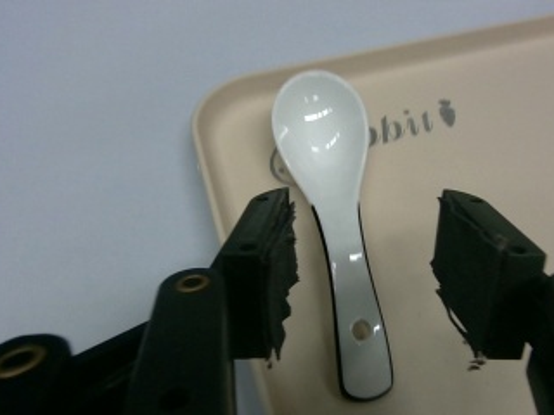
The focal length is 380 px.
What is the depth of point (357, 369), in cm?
12.4
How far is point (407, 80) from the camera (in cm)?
20.8
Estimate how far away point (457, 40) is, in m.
0.22
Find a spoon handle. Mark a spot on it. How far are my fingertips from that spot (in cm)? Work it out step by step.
Where the fingertips would meet: at (362, 232), depth ≈ 11.4 cm
Spoon handle: at (362, 346), depth ≈ 12.8 cm
Forward = object depth - fingertip depth = 12.8 - 11.4 = 1.4 cm
Right of the fingertips ≈ 0.1 cm
Down from the fingertips ≈ 4.0 cm
Total distance = sqrt(forward^2 + right^2 + down^2) = sqrt(1.4^2 + 0.1^2 + 4.0^2) = 4.2 cm
